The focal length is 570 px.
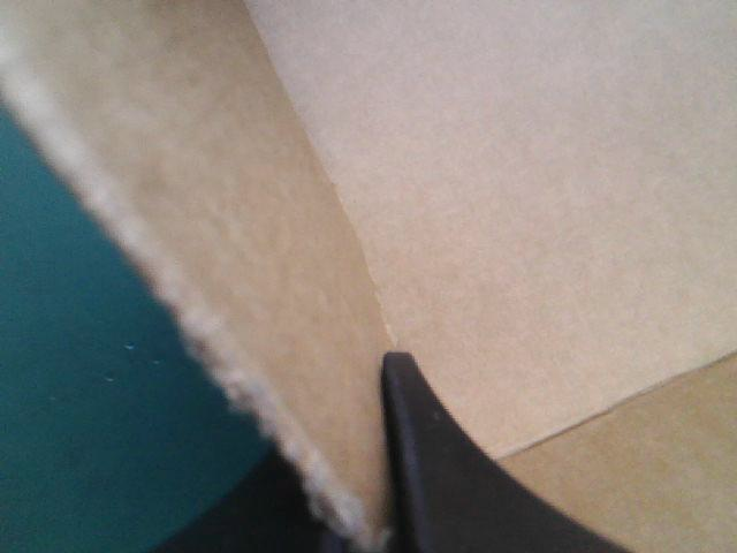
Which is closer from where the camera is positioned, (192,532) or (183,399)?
(192,532)

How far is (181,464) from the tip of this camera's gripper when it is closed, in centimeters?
12.0

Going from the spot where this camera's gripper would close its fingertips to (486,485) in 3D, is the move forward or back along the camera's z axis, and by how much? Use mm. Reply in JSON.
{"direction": "back", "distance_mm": 49}

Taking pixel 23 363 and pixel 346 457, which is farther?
pixel 23 363

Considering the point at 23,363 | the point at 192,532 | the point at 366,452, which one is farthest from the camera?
the point at 23,363

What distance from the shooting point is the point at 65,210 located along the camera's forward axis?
0.642 feet

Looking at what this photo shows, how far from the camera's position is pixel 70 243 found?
0.645ft

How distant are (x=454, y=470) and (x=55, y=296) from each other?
170mm

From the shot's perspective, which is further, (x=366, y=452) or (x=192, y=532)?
(x=366, y=452)

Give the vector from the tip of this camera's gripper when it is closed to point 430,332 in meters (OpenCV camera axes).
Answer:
(0.022, -0.002, 0.083)

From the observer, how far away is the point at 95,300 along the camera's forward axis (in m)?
0.200

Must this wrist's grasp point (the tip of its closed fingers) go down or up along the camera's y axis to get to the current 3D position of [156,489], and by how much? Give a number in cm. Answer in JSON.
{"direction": "down", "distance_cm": 5.5}

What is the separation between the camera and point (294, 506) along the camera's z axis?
2.65 inches

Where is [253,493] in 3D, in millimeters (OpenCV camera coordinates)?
(-13, 30, 70)

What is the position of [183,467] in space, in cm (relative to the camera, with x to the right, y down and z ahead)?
(-6.5, 7.9, 20.7)

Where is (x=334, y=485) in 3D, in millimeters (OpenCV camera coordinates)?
(-4, 30, 73)

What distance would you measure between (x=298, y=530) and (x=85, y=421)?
171 mm

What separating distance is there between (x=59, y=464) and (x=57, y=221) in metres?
0.086

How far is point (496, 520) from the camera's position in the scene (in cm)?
6.3

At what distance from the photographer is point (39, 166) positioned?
193 mm

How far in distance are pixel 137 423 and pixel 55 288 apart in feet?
0.181

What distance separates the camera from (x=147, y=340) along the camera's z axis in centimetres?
20.3

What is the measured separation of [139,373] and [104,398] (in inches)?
0.58

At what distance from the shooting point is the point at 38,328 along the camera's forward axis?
198 mm

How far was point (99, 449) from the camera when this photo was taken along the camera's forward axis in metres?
0.204

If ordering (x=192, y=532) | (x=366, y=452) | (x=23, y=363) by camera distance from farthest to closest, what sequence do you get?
(x=23, y=363), (x=366, y=452), (x=192, y=532)

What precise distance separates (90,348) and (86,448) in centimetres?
3.6
